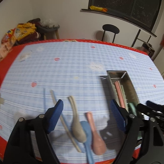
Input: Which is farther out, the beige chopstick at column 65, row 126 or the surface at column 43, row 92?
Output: The surface at column 43, row 92.
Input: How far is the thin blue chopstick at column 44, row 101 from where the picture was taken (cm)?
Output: 23.5 centimetres.
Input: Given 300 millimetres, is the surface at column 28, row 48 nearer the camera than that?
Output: Nope.
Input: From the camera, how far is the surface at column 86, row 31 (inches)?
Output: 40.8 inches.
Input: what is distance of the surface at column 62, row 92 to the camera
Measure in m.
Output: 0.258 metres.
